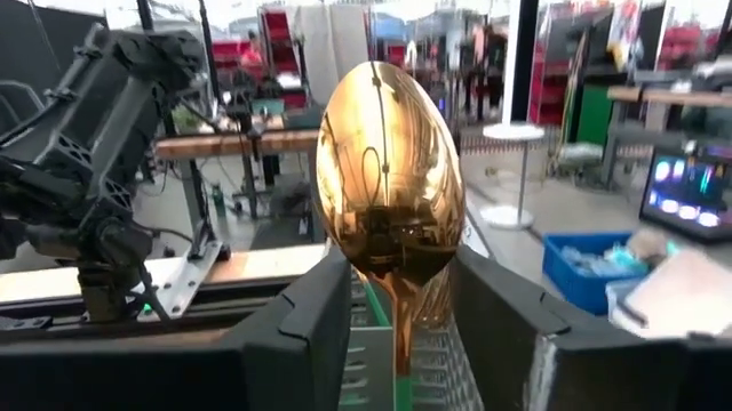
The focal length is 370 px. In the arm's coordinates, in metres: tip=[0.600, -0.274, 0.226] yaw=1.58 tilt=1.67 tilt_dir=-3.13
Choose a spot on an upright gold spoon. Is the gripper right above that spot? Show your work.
Upright gold spoon: at (389, 182)
Where the gripper would land: below the image
Offset right in the image ≈ -0.004 m
Offset up in the image ≈ -0.011 m, after correcting for the viewing angle (in raw pixels, the point is above the landing spot)
Image right, in the arm's axes = (cos(yaw), sin(yaw)) = (cos(1.58), sin(1.58)) = (-0.009, 1.000)
Image up, in the arm's axes = (-sin(yaw), cos(yaw)) = (-1.000, -0.009)
Move = offset right × image right + offset up × image up = -0.004 × (-0.009, 1.000) + (-0.011) × (-1.000, -0.009) = (0.011, -0.004) m
Goal = tip + move = (0.600, -0.274) + (0.011, -0.004) = (0.611, -0.278) m
Distance to move = √(0.011² + (-0.004)²) = 0.012 m
Lined up (within 0.02 m)? 0.012 < 0.02, so yes
